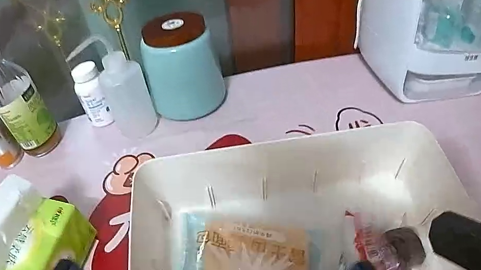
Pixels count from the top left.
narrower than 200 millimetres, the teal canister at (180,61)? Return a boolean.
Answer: true
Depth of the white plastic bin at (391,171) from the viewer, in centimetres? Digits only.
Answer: 34.8
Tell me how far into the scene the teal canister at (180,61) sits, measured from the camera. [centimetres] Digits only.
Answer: 39.6
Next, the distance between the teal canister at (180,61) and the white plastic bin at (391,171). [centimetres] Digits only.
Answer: 30.0
